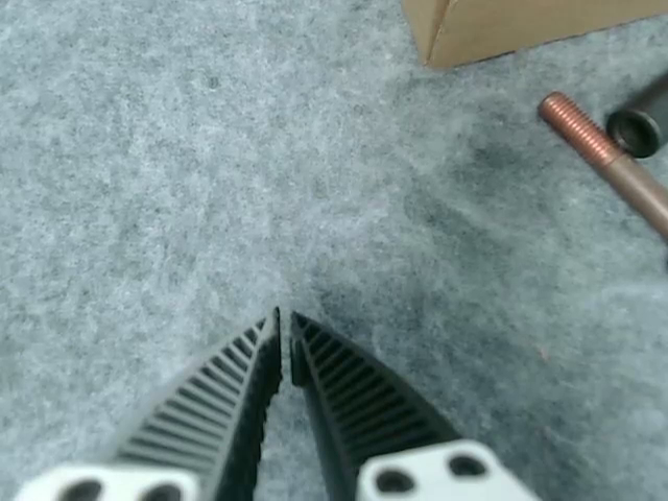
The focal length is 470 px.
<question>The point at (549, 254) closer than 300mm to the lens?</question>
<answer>yes</answer>
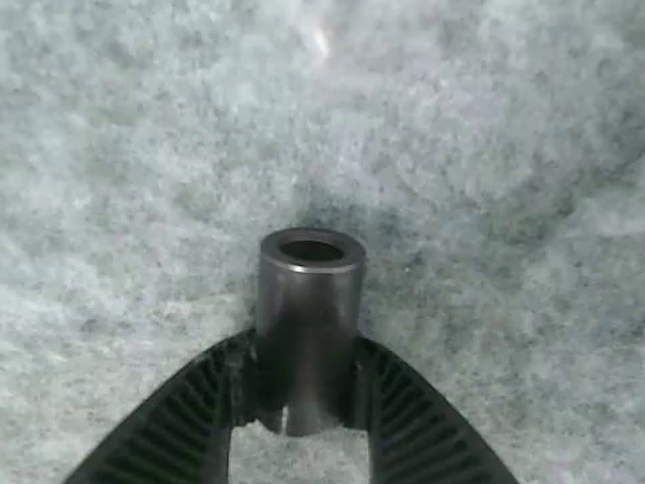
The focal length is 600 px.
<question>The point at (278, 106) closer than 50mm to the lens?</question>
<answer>no</answer>
